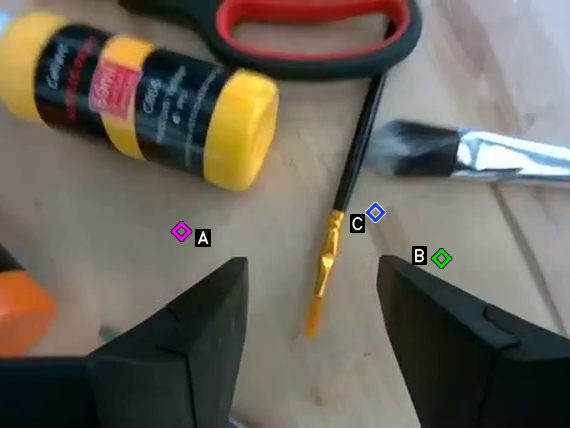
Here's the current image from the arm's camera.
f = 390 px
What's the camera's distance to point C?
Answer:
Around 5.0 in
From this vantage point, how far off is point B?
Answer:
Around 4.9 in
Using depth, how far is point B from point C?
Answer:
Around 1.0 in
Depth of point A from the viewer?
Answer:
Around 5.0 in
